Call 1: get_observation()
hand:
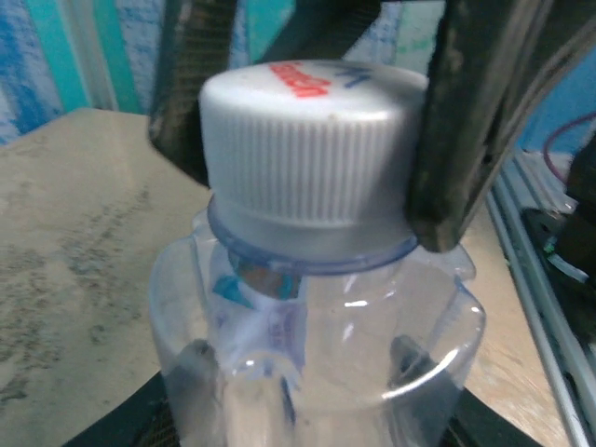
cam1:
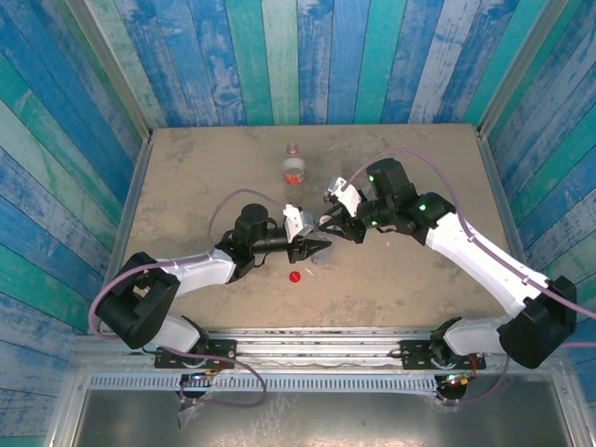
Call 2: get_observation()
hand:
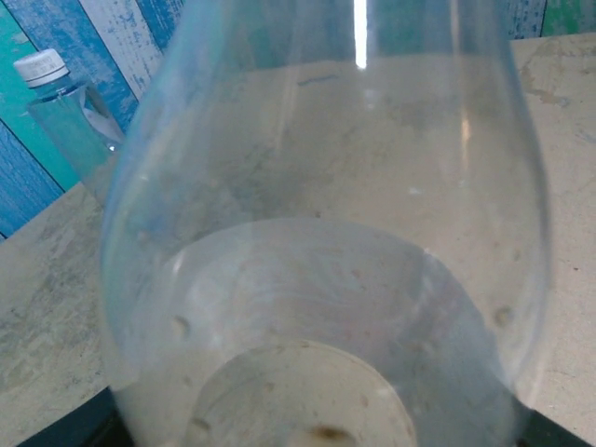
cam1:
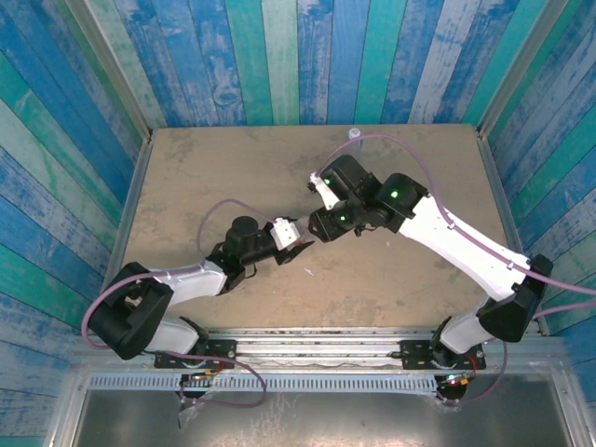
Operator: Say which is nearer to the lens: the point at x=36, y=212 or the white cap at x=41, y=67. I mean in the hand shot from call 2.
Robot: the white cap at x=41, y=67
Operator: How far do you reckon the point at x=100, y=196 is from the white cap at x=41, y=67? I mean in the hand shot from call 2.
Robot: 115 mm
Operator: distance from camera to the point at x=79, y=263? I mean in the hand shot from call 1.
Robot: 355 mm
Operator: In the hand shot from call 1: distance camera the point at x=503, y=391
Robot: 268 mm
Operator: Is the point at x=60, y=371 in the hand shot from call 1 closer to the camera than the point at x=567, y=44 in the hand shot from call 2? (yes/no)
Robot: yes
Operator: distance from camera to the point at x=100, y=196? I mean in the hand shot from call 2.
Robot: 340 mm
